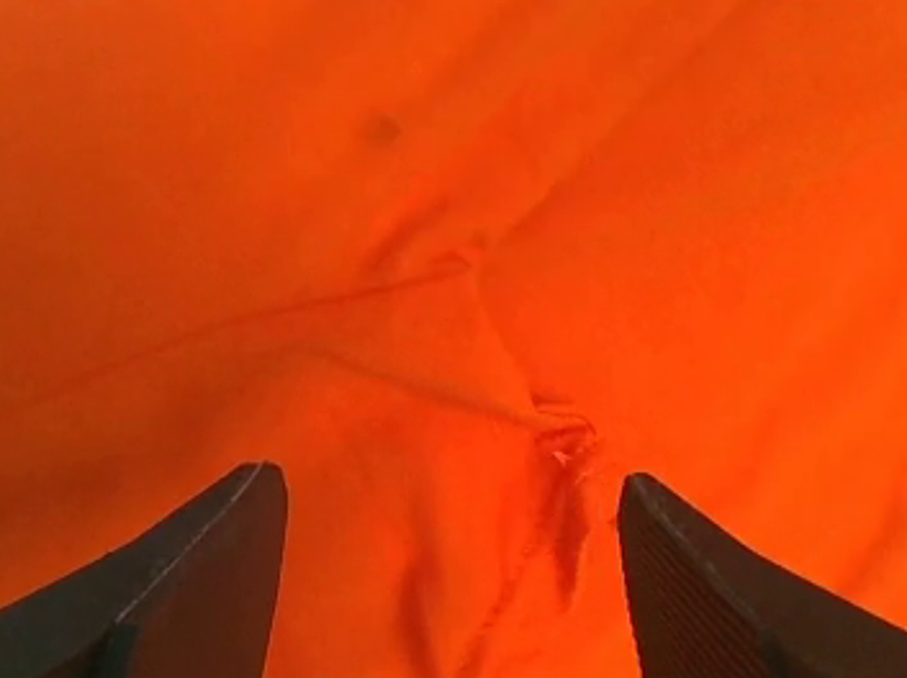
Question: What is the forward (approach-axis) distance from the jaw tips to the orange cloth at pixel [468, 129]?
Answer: 9.6cm

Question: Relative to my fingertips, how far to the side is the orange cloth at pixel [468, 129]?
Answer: Right by 0.4cm

